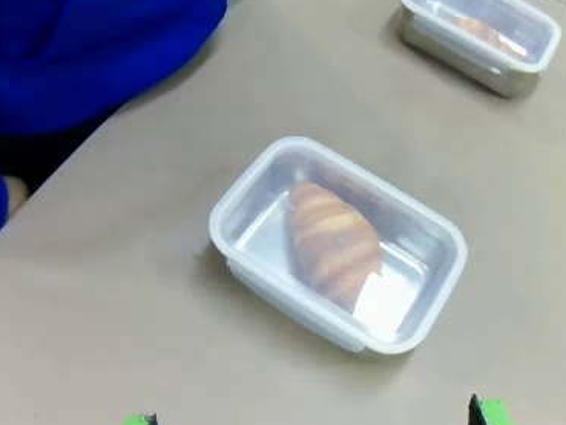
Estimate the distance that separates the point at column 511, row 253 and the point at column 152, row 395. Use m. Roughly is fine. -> Estimated: 0.36 meters.
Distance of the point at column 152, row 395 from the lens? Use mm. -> The point at column 152, row 395 sits about 414 millimeters away.
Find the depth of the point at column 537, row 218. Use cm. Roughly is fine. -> The camera is 53 centimeters from the point at column 537, row 218.
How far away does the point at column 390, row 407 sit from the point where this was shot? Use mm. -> It's about 424 millimeters away.
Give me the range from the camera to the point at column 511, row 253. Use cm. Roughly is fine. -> Roughly 51 centimeters from the viewpoint.
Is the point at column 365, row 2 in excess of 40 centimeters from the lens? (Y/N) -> Y.
